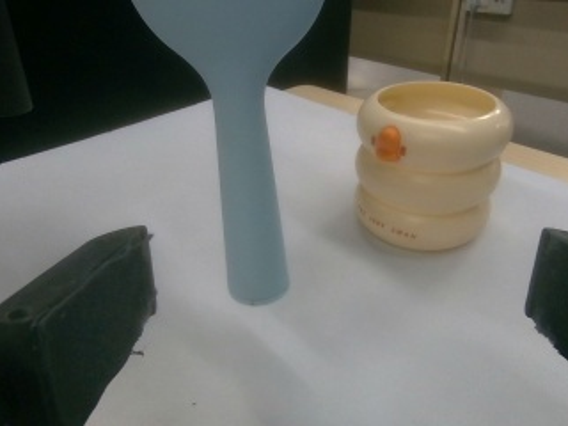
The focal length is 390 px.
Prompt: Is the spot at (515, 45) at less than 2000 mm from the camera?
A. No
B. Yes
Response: B

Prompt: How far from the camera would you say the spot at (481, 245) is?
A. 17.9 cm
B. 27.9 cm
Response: B

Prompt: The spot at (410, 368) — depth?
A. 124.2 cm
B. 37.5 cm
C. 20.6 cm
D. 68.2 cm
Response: C

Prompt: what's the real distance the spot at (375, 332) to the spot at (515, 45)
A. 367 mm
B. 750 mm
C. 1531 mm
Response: C

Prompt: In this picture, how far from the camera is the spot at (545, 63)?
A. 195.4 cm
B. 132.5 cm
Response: B

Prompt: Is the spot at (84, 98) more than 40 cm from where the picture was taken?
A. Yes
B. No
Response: A

